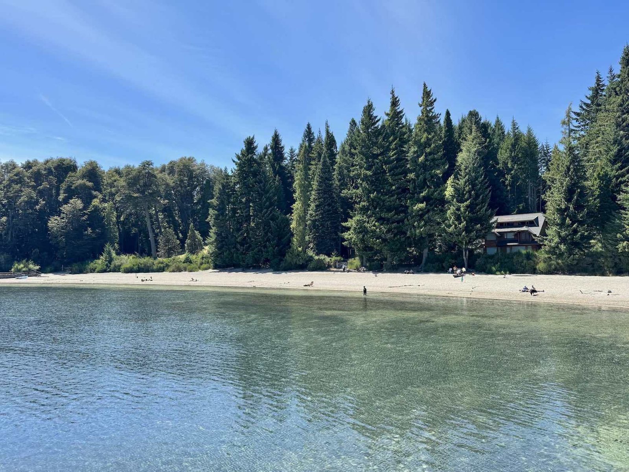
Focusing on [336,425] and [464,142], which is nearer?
[336,425]

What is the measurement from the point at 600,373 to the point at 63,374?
913 inches

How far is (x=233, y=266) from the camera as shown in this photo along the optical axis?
68188 millimetres

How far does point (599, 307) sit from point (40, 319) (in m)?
46.1

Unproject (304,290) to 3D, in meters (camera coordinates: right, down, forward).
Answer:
(-1.32, 6.86, 49.56)

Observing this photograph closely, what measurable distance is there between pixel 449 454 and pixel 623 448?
463 centimetres

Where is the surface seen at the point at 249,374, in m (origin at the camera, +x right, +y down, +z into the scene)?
(-2.81, 6.03, 17.00)

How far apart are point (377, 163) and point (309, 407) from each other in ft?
155

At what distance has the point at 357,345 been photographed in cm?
2155

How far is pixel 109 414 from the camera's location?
13.1 metres

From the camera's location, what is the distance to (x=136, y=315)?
3322 centimetres

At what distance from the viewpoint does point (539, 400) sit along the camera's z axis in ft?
44.7

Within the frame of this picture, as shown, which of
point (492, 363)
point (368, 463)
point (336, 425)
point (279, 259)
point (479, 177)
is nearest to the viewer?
point (368, 463)

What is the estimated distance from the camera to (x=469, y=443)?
34.9 ft

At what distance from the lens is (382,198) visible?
183 ft

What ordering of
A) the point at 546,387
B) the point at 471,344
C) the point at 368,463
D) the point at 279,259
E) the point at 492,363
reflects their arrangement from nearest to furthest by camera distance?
the point at 368,463
the point at 546,387
the point at 492,363
the point at 471,344
the point at 279,259

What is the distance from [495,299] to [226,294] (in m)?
29.6

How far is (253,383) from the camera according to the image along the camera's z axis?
15883 millimetres

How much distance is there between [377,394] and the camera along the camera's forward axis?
1435cm

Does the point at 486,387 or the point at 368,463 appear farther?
the point at 486,387

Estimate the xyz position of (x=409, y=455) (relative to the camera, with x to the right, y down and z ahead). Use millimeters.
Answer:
(2423, 5628, 10016)

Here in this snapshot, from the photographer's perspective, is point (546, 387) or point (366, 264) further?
point (366, 264)

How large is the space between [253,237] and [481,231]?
34.9 metres
